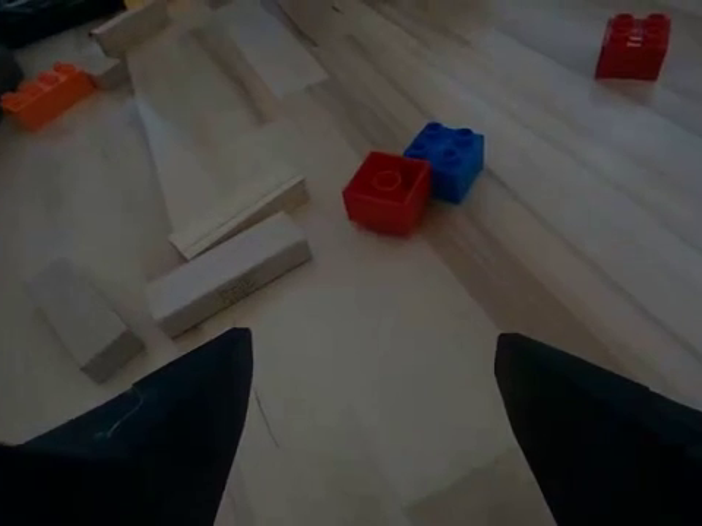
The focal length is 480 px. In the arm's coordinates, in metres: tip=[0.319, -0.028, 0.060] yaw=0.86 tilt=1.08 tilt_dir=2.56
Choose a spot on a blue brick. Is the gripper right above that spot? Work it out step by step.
Blue brick: pixel (449, 146)
Spot straight below the gripper: (412, 454)
Offset right in the image ~ 0.034 m
Offset up in the image ~ 0.137 m
Image right, in the arm's axes = (cos(yaw), sin(yaw)) = (cos(0.86), sin(0.86)) = (0.652, 0.758)
Image up, in the arm's axes = (-sin(yaw), cos(yaw)) = (-0.758, 0.652)
Move = offset right * image right + offset up * image up = 0.034 * (0.652, 0.758) + 0.137 * (-0.758, 0.652) = (-0.082, 0.115) m
Target = tip + move = (0.319, -0.028) + (-0.082, 0.115) = (0.237, 0.087) m
Distance to move = sqrt((-0.082)**2 + 0.115**2) = 0.141 m
Lined up (within 0.02 m)? 0.141 >= 0.02, so no
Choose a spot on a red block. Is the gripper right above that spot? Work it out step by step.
Red block: pixel (386, 192)
Spot straight below the gripper: (412, 454)
Offset right in the image ~ 0.001 m
Offset up in the image ~ 0.111 m
Image right, in the arm's axes = (cos(yaw), sin(yaw)) = (cos(0.86), sin(0.86)) = (0.652, 0.758)
Image up, in the arm's axes = (-sin(yaw), cos(yaw)) = (-0.758, 0.652)
Move = offset right * image right + offset up * image up = 0.001 * (0.652, 0.758) + 0.111 * (-0.758, 0.652) = (-0.083, 0.073) m
Target = tip + move = (0.319, -0.028) + (-0.083, 0.073) = (0.236, 0.045) m
Distance to move = sqrt((-0.083)**2 + 0.073**2) = 0.111 m
Lined up (within 0.02 m)? 0.111 >= 0.02, so no
